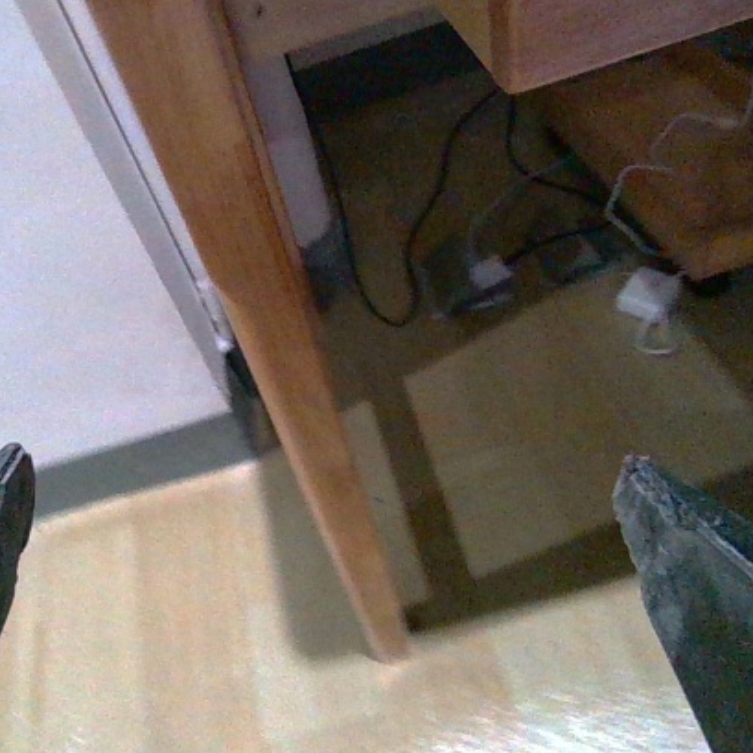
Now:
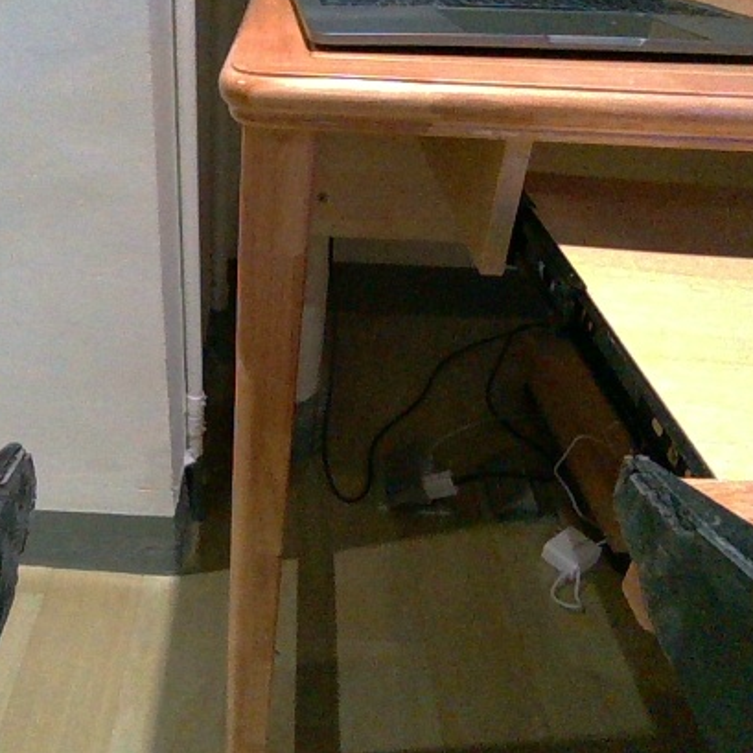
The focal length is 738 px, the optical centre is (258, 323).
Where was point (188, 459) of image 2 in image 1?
[223, 344]
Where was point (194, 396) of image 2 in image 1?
[203, 283]
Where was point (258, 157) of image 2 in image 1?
[124, 35]
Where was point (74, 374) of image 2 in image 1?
[66, 314]
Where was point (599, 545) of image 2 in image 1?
[676, 277]
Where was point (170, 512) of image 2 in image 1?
[222, 406]
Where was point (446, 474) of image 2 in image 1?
[492, 258]
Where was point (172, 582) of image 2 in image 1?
[253, 467]
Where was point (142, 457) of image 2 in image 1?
[173, 367]
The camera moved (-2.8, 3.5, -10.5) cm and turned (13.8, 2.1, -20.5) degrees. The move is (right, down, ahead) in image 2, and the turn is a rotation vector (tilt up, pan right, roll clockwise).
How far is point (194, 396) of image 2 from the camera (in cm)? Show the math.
Match in image 1: (203, 283)
Lens distortion: small
Corrected for the turn = (203, 283) rotated by (-13.8, -2.1, 20.5) degrees = (161, 437)
Shift in y = 437 - 396 = 41 px
Pixels from centre = 437 - 323 = 114 px
Depth = (focal length * move down - pixels from centre * move ahead) / shift = (738 * 3.5 - 114 * (-10.5)) / 41 = (2583 - (-1197)) / 41 = 3780 / 41 = 92.2 cm
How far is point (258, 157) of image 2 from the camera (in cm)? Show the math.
Match in image 1: (124, 35)
Lens distortion: small
Corrected for the turn = (124, 35) rotated by (-13.8, -2.1, 20.5) degrees = (179, 191)
Shift in x = 179 - 258 = -79 px
Pixels from centre = 179 - 258 = -79 px
Depth = (focal length * move right - pixels from centre * move ahead) / shift = (738 * (-2.8) - (-79) * (-10.5)) / (-79) = (-2066.4 - 829.5) / (-79) = -2895.9 / (-79) = 36.7 cm
